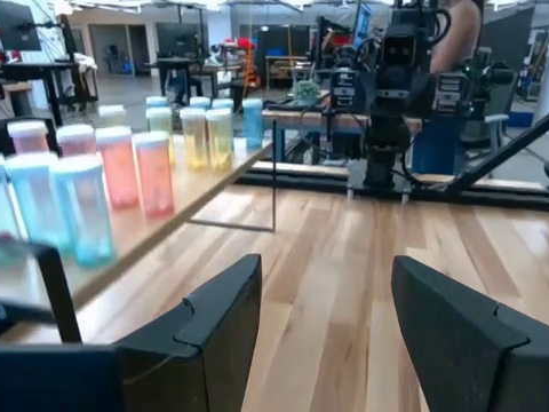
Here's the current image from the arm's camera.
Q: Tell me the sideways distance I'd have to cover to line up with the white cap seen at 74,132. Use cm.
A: Left 19 cm
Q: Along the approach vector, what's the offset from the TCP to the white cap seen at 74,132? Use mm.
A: 199 mm
